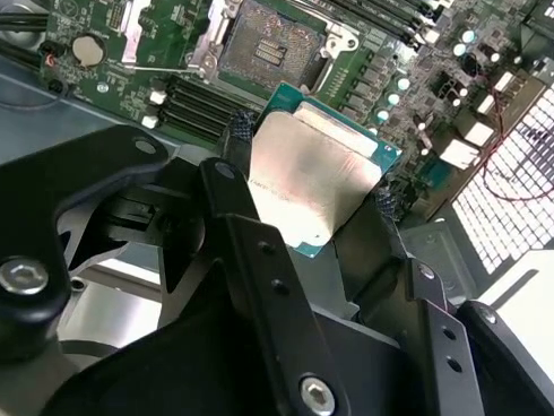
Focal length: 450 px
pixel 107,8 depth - 28.8 centimetres.
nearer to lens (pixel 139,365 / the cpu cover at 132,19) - Pixel 139,365.
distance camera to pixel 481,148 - 31.4 centimetres.
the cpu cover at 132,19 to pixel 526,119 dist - 24.8 centimetres.
